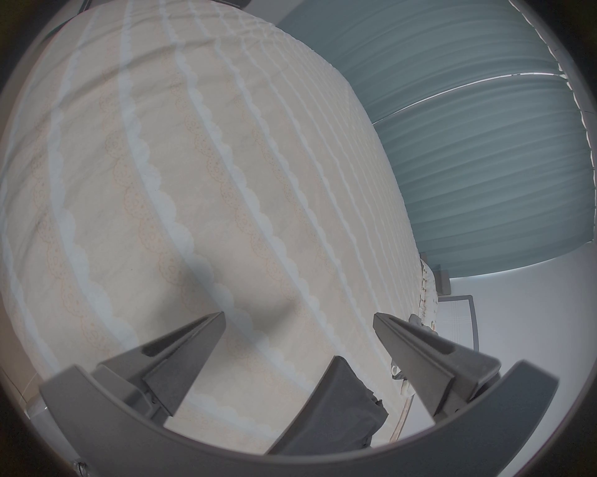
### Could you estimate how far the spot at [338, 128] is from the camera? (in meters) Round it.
0.37

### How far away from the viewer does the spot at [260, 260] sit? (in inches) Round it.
6

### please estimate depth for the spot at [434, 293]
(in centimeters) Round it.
93

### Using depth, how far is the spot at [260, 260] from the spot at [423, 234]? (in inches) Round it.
67

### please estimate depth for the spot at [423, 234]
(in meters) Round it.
1.31

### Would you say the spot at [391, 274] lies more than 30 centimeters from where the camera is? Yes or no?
yes

